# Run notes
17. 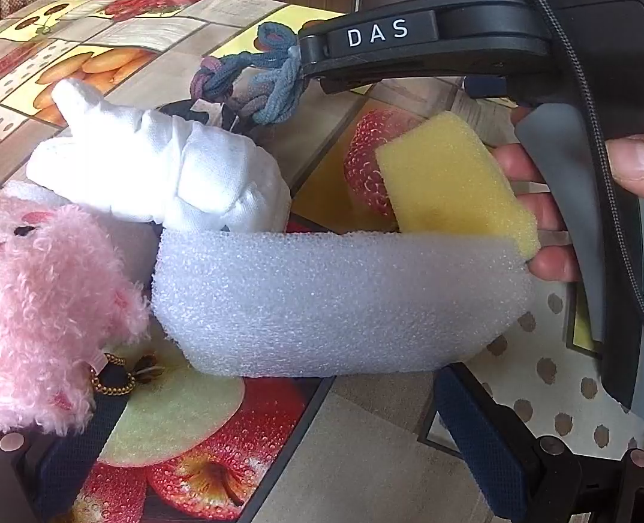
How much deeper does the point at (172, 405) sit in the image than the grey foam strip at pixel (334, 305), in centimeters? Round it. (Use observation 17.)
about 2 cm
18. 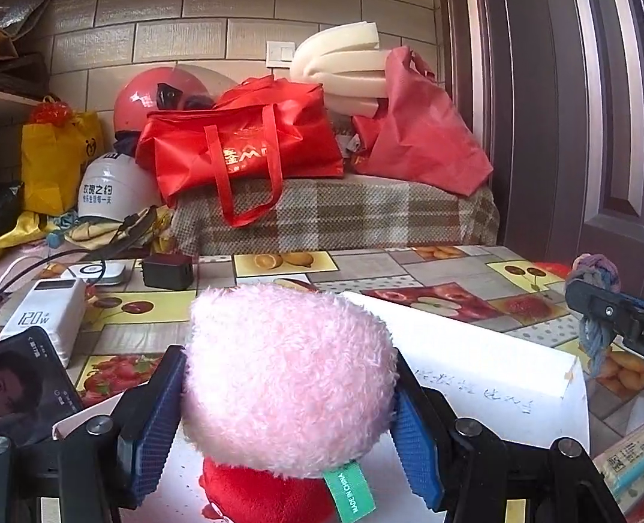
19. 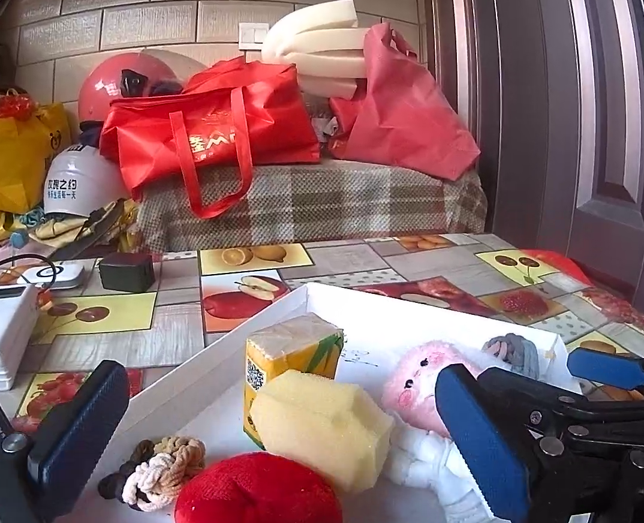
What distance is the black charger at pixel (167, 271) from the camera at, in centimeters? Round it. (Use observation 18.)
about 46 cm
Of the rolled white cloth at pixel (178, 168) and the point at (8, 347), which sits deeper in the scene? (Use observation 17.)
the rolled white cloth at pixel (178, 168)
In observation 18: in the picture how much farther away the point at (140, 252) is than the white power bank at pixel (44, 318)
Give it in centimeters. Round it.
about 45 cm
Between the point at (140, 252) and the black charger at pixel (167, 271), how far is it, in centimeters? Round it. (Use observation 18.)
about 31 cm
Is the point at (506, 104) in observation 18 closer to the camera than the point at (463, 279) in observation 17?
no
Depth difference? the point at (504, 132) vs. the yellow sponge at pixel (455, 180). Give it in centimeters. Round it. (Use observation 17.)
about 9 cm
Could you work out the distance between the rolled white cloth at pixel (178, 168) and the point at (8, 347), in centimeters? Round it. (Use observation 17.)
about 6 cm
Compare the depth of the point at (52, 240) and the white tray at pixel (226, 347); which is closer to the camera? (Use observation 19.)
the white tray at pixel (226, 347)
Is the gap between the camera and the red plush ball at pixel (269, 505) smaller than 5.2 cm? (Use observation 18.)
no
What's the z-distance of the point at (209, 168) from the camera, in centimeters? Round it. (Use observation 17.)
about 10 cm
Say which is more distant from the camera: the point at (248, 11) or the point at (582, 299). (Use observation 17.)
the point at (248, 11)
